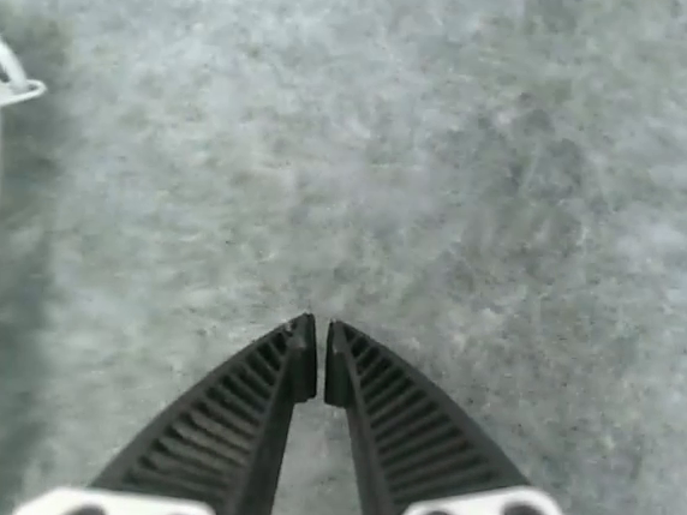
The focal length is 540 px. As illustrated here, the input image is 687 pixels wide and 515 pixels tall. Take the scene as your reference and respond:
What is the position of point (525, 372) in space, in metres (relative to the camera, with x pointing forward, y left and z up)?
(0.135, -0.045, -0.029)

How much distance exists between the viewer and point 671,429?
13.4 cm

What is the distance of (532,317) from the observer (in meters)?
0.14

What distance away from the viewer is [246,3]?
0.14 metres

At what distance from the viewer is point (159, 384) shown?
135 millimetres

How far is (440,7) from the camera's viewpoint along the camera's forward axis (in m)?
0.14

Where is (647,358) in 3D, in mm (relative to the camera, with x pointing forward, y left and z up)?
(135, -77, -25)

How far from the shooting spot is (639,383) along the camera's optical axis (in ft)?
0.44

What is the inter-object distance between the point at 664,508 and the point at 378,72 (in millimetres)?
131

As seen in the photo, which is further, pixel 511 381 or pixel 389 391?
pixel 511 381

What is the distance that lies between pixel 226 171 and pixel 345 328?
0.05 metres

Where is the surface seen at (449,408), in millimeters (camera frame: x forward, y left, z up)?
(97, -19, -27)

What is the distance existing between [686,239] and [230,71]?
12.5cm

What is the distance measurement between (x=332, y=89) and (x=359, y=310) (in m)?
0.06

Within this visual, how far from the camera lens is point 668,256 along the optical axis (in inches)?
5.38

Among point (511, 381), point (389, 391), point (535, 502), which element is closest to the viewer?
point (535, 502)

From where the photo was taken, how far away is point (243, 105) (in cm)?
14.0

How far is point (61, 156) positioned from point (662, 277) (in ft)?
0.51

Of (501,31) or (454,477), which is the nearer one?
(454,477)

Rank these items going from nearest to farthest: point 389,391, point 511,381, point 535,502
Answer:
point 535,502, point 389,391, point 511,381

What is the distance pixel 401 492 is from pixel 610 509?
0.263 feet

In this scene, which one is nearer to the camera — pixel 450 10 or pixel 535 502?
pixel 535 502

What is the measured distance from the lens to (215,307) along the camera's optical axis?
0.14 metres
